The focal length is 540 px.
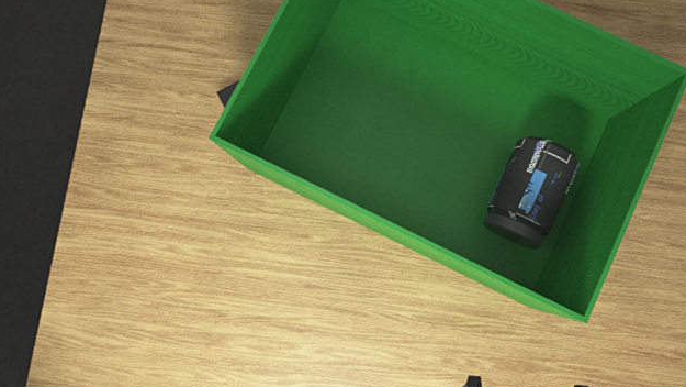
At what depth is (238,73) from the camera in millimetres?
689

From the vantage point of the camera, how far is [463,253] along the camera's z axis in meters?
0.645

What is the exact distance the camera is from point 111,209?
0.674 meters

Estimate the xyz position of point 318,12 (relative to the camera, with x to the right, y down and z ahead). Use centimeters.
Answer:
(-2.8, -21.0, 62.6)

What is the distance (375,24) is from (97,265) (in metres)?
0.452

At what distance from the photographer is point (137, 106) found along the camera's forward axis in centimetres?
68.9

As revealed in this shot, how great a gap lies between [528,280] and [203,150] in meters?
0.427

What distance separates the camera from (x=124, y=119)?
688mm

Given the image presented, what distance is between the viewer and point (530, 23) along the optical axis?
0.544 metres

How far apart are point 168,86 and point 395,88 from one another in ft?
0.938

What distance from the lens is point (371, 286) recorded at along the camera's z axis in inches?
25.51

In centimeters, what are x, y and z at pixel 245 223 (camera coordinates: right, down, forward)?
(-11.8, 3.7, 66.4)

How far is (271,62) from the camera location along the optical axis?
55.4 cm

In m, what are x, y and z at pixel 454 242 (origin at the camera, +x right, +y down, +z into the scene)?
(0.136, 0.059, 0.647)

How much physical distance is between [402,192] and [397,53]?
17.9 cm

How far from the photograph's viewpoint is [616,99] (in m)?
0.602

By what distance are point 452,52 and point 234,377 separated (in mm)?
477
